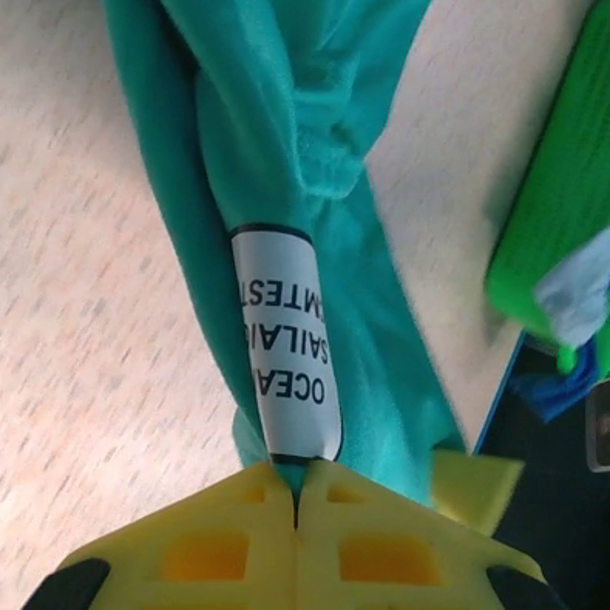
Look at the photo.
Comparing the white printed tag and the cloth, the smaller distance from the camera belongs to the white printed tag.
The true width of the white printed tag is 0.013 meters.
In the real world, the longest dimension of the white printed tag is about 0.039 meters.
